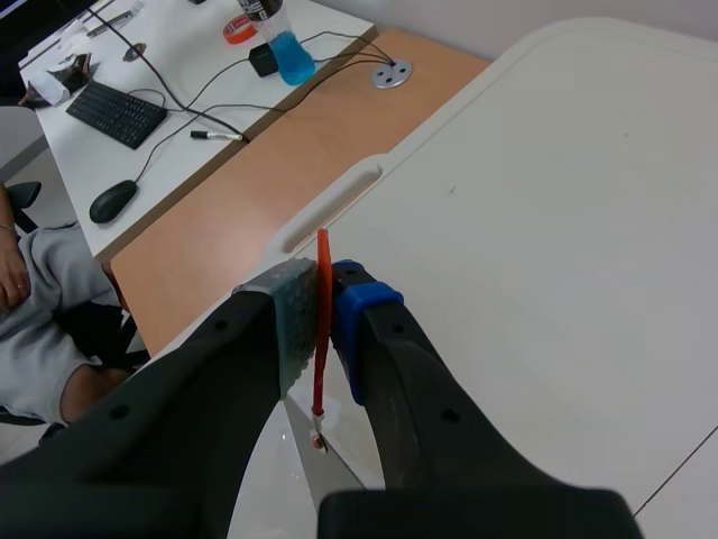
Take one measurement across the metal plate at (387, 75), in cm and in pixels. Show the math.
Actual span: about 7.5 cm
Opposite edges: (372, 82), (412, 66)
Span in pixels = sqrt((412 - 372)^2 + (82 - 66)^2) = 43 px
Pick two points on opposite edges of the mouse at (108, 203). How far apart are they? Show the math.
Actual span: about 10.5 cm
Opposite edges: (92, 220), (132, 181)
Span in pixels = sqrt((132 - 92)^2 + (220 - 181)^2) = 56 px
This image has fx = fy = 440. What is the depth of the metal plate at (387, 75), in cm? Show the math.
Distance from the camera = focal length * actual span / span in pixels = 440 * 7.5 / 43 = 76.7 cm
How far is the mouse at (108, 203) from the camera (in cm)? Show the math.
Distance from the camera = focal length * actual span / span in pixels = 440 * 10.5 / 56 = 82.5 cm
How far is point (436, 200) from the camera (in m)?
0.32
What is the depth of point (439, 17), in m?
0.74
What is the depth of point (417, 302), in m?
0.29
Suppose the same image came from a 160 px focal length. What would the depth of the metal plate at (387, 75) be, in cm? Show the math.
Distance from the camera = focal length * actual span / span in pixels = 160 * 7.5 / 43 = 27.9 cm
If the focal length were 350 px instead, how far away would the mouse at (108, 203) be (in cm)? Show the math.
Distance from the camera = focal length * actual span / span in pixels = 350 * 10.5 / 56 = 65.6 cm
